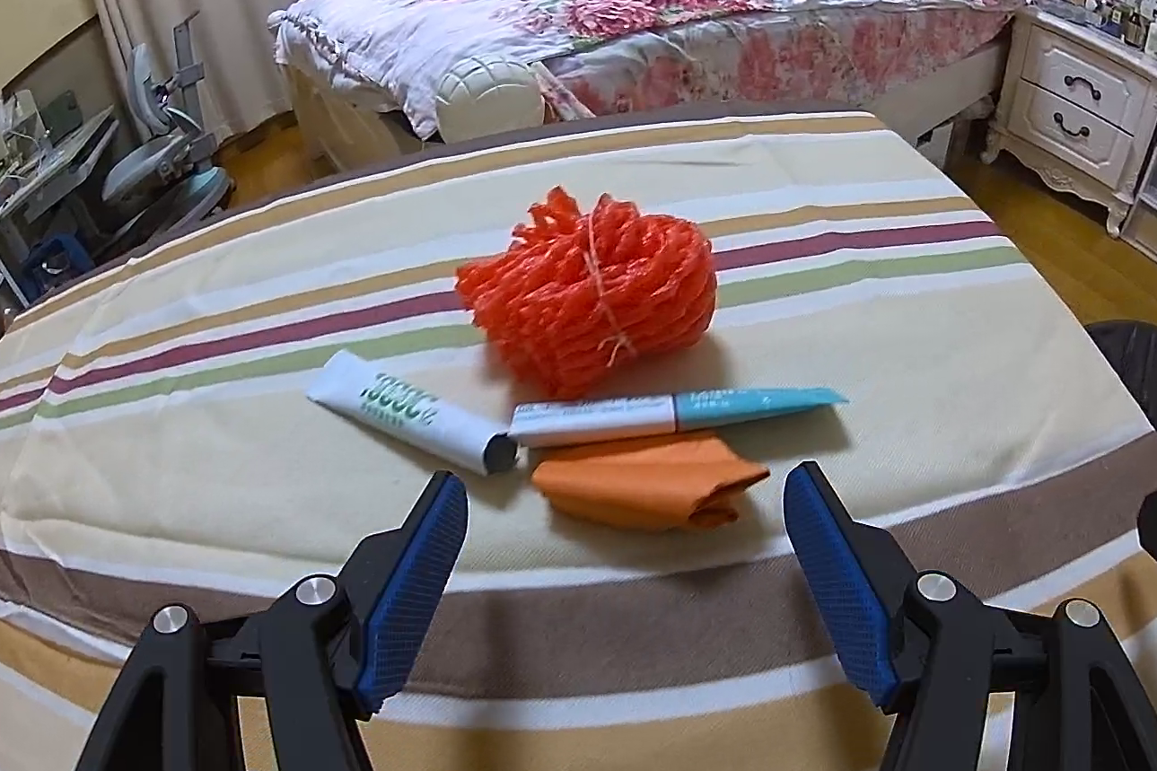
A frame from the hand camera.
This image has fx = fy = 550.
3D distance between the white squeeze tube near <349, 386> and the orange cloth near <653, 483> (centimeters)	11.7
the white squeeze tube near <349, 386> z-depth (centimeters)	17.7
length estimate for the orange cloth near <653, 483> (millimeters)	55
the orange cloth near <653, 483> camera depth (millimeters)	126
